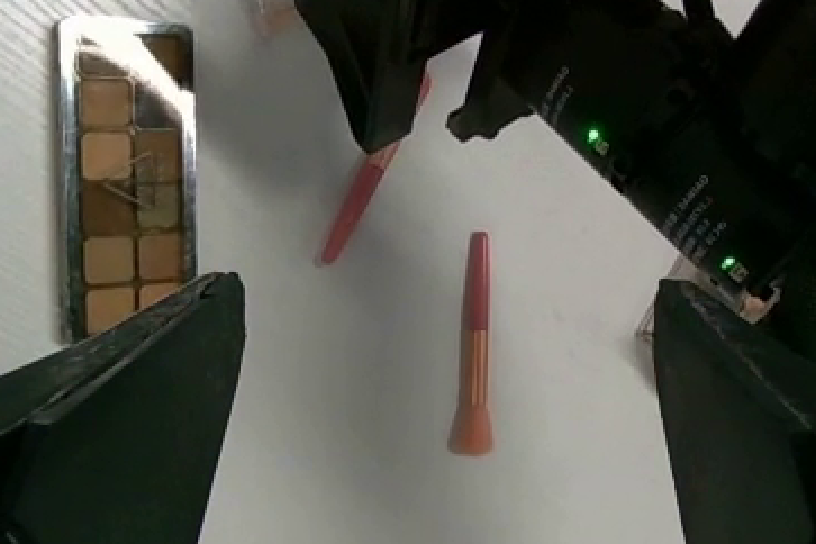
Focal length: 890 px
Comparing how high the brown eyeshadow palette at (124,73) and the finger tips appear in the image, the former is higher.
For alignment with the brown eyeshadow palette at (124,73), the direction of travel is left.
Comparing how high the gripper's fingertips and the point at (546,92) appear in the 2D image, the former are lower.
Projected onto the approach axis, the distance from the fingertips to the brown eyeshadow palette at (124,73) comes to 0.180 metres.
